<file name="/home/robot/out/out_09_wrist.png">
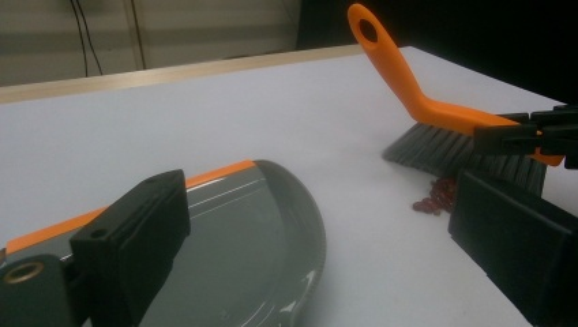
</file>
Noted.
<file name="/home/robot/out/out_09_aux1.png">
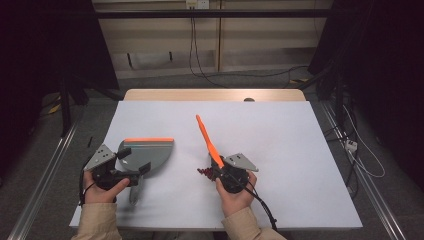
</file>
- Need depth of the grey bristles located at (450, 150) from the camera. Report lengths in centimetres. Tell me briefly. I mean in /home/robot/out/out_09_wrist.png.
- The camera is 32.9 centimetres from the grey bristles located at (450, 150).
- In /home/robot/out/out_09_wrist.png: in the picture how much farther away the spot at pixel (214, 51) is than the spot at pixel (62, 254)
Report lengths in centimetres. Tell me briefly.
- 136.9 centimetres farther.
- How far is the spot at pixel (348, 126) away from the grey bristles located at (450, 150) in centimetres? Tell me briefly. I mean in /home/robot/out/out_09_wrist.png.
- 11.6 centimetres
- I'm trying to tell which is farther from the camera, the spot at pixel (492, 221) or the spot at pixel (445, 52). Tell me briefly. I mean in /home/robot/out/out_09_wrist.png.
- It's the spot at pixel (445, 52).
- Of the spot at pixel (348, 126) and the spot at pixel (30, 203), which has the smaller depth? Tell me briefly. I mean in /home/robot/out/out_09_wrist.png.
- That's the spot at pixel (30, 203).
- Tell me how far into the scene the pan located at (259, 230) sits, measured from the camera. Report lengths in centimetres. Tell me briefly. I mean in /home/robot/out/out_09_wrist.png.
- The camera is 21.4 centimetres from the pan located at (259, 230).
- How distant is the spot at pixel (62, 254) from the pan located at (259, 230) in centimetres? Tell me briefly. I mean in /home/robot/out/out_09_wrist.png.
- 12.1 centimetres or so.
